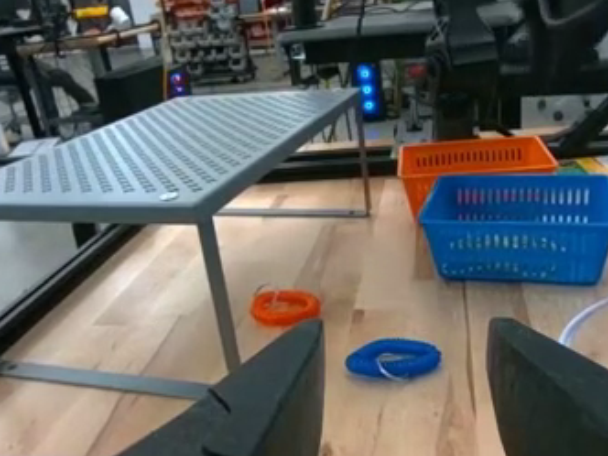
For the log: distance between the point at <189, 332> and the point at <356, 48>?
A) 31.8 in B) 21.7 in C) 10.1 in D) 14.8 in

A

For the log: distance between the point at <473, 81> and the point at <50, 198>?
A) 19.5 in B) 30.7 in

A

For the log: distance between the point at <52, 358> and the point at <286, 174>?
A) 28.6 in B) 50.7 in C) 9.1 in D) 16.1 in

D

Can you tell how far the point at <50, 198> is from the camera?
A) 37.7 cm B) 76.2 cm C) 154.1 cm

A

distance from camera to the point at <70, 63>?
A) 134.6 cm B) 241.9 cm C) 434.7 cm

C

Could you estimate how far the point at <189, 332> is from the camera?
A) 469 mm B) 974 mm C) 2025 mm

A

